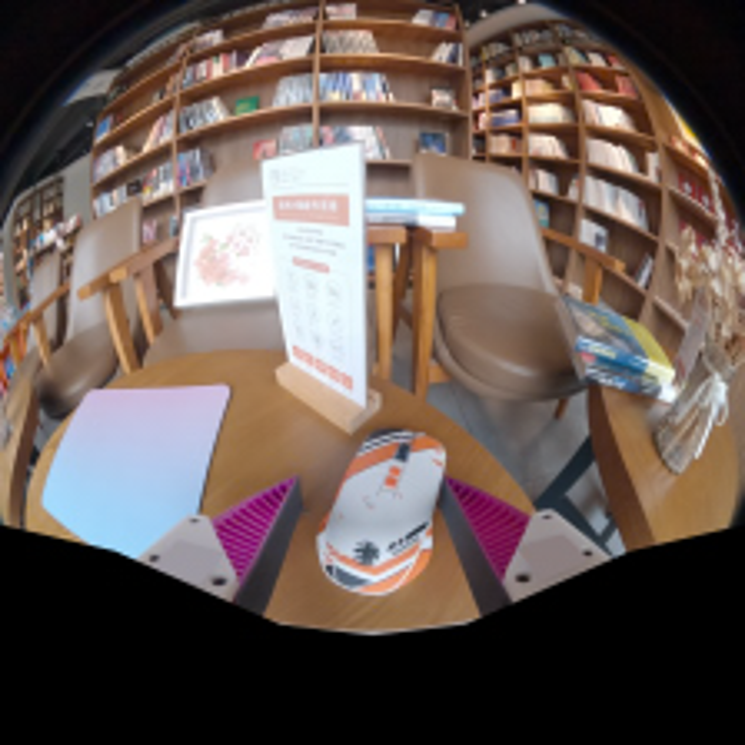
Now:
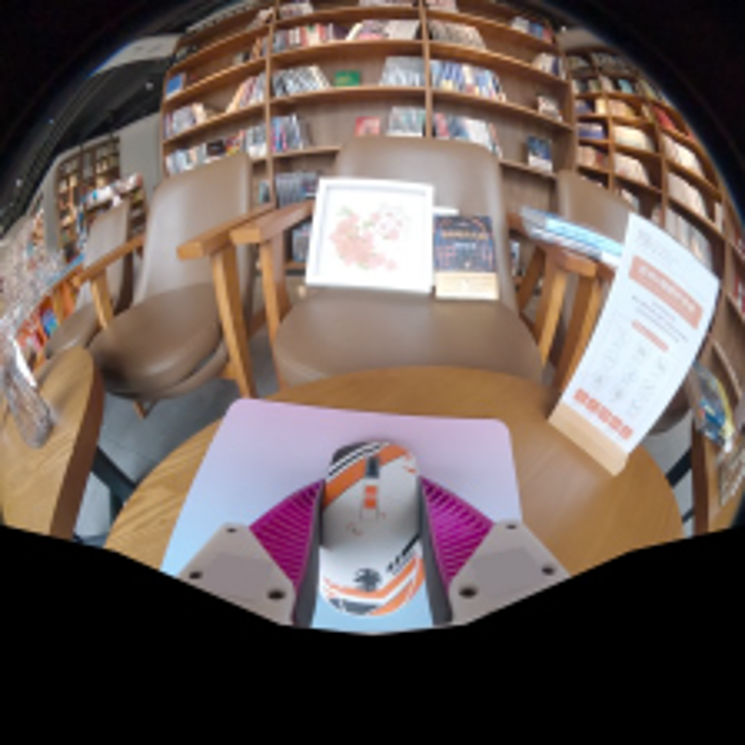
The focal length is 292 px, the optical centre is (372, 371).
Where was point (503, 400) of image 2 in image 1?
[245, 370]
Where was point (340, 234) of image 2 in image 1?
[202, 259]
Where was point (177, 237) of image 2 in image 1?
[92, 279]
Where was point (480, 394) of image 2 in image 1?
[227, 367]
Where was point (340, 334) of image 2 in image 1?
[189, 344]
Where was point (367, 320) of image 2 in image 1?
[213, 330]
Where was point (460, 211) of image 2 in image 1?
hidden
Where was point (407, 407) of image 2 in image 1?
[170, 383]
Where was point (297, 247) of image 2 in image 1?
hidden
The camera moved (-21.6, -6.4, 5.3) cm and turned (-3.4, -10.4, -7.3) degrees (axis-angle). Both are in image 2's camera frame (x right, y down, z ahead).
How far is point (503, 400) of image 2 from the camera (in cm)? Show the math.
Same point in image 1: (245, 370)
Lens distortion: too large to triangulate
Estimated depth ≈ 27.3 cm
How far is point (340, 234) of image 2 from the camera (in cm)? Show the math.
Same point in image 1: (202, 259)
Lens distortion: too large to triangulate
Estimated depth ≈ 64.0 cm
